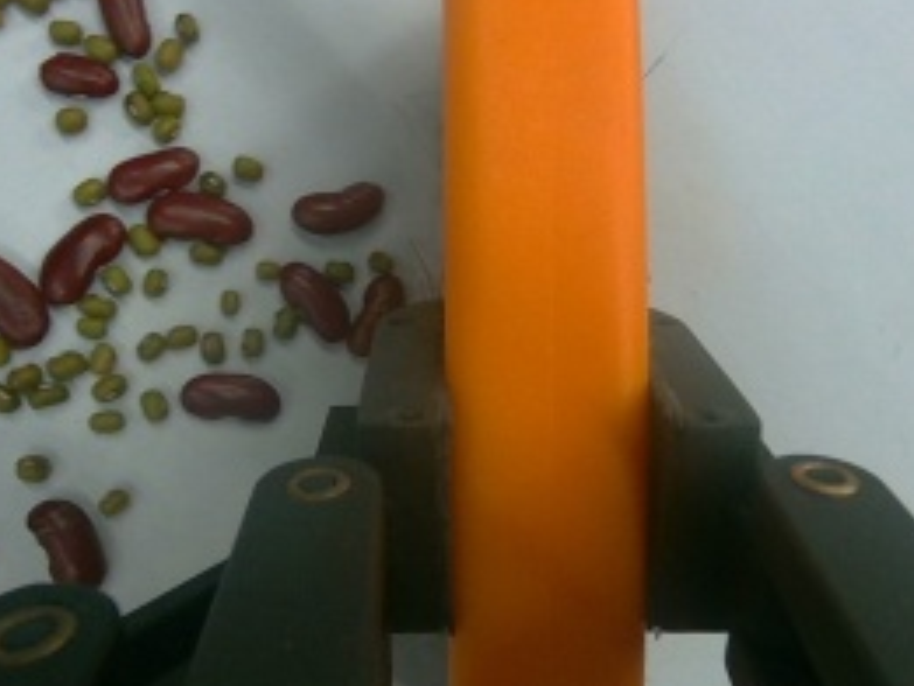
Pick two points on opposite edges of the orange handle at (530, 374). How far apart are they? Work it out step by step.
True span ≈ 1.8 cm
Edges: (449, 374), (646, 374)
Apparent span = 646 − 449 = 197 px
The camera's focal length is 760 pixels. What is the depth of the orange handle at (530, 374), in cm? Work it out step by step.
Depth = focal length × true span / apparent span = 760 × 1.8 / 197 = 6.9 cm
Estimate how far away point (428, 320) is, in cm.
9.0
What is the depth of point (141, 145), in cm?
13.1
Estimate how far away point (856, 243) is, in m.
0.189
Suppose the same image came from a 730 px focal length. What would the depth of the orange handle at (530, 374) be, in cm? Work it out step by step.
Depth = focal length × true span / apparent span = 730 × 1.8 / 197 = 6.7 cm
